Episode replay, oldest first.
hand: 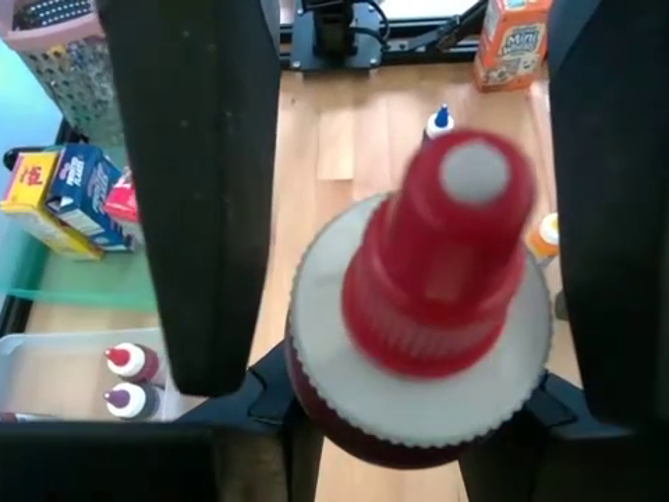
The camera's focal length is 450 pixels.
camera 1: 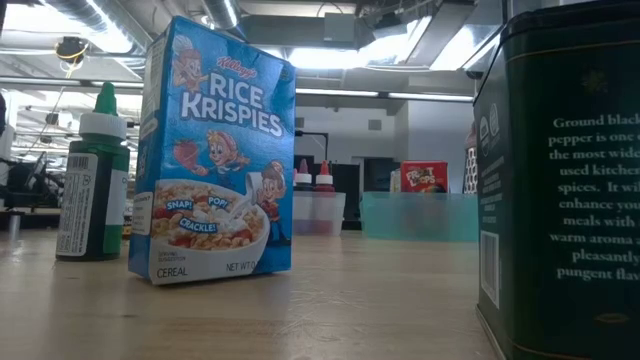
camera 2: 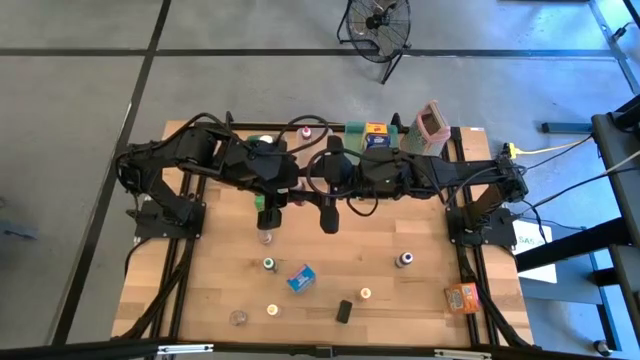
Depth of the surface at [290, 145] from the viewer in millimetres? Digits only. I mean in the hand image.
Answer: 603
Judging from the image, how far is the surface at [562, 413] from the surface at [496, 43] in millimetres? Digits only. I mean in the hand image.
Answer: 585
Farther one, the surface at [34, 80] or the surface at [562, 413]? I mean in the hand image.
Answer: surface at [34, 80]
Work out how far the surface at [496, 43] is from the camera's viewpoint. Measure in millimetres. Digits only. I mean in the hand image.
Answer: 548
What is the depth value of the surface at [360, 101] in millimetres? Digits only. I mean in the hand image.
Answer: 626
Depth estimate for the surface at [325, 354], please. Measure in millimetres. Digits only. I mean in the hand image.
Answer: 52
